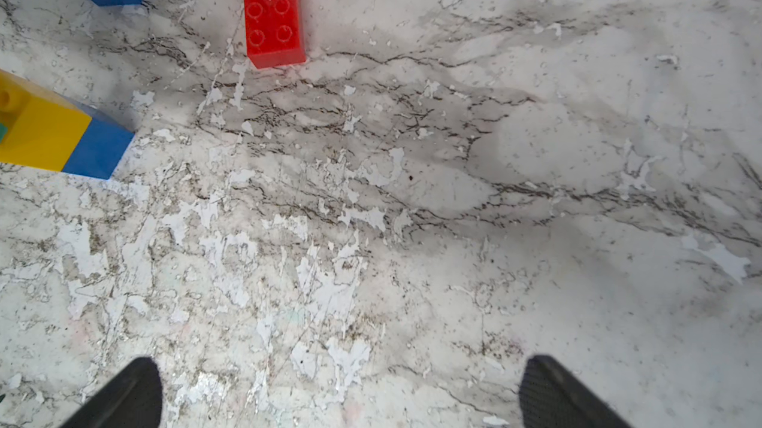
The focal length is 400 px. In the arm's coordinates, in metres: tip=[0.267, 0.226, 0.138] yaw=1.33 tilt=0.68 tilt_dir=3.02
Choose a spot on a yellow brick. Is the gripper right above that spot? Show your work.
Yellow brick: at (45, 123)
Where the gripper would land: (353, 305)
Offset right in the image: about -0.137 m
Offset up in the image: about 0.079 m
Image right, in the arm's axes = (cos(yaw), sin(yaw)) = (cos(1.33), sin(1.33)) = (0.238, 0.971)
Image up, in the arm's axes = (-sin(yaw), cos(yaw)) = (-0.971, 0.238)
Move = offset right * image right + offset up * image up = -0.137 * (0.238, 0.971) + 0.079 * (-0.971, 0.238) = (-0.109, -0.114) m
New position = tip + move = (0.267, 0.226) + (-0.109, -0.114) = (0.158, 0.112) m
Length of the move = sqrt((-0.109)^2 + (-0.114)^2) = 0.158 m
Lined up (within 0.02 m)? 0.158 >= 0.02, so no
